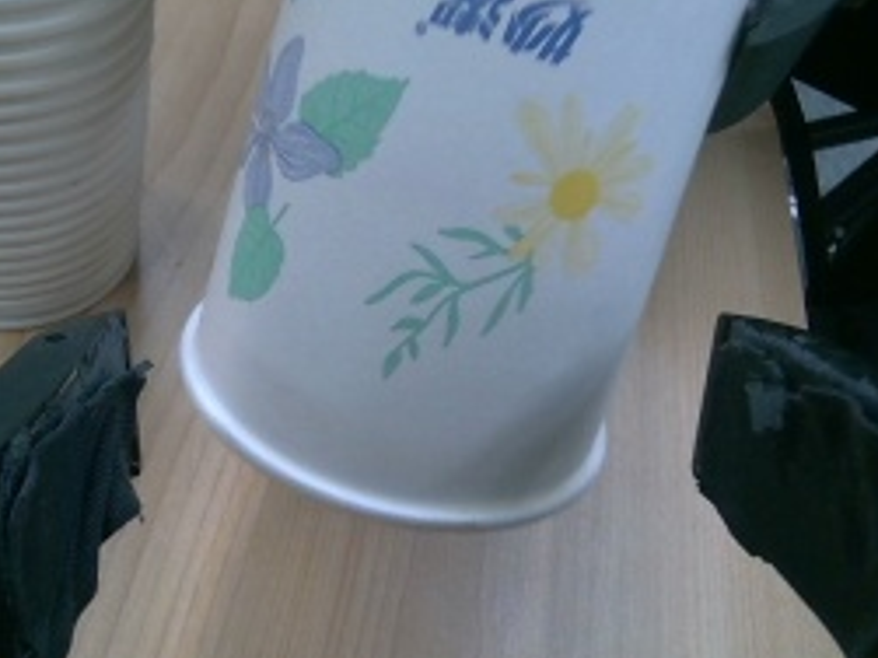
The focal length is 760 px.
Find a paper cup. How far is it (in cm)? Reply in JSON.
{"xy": [494, 57], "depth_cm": 7.9}
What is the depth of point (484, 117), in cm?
8.1
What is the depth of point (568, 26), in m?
0.08
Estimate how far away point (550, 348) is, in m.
0.09
